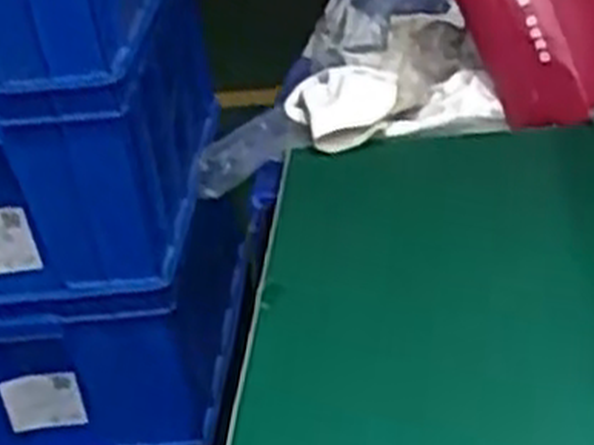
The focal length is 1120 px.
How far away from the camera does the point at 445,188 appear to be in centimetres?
110.2

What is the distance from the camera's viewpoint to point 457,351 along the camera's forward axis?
3.872ft

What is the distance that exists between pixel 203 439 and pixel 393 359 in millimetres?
446

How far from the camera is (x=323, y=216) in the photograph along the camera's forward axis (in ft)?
3.708

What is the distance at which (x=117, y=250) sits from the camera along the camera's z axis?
4.713ft

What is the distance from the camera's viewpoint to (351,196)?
1.110 metres

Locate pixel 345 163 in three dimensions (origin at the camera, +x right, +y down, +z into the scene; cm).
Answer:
(4.7, -5.7, 109.2)

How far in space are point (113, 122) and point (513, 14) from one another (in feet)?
1.597

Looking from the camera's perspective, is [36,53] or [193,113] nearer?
[36,53]

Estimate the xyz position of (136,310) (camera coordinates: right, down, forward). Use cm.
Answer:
(-20.6, 11.3, 145.2)

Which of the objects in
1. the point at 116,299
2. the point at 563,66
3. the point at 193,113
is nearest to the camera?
the point at 563,66

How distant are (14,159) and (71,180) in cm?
6.9

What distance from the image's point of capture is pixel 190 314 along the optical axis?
1839 millimetres

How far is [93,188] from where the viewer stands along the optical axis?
4.507 feet

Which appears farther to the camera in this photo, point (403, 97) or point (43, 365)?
point (43, 365)

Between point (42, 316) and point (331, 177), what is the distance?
1.747ft

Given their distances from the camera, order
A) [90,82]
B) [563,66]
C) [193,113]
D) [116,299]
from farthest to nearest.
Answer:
[193,113] → [116,299] → [90,82] → [563,66]

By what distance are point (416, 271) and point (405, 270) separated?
0.51 inches

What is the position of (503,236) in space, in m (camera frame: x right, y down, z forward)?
(0.207, 0.014, 1.110)

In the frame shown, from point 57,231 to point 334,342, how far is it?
1.338ft

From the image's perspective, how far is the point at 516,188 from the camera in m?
1.099

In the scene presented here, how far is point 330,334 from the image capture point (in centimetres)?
121.6

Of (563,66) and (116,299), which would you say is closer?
(563,66)
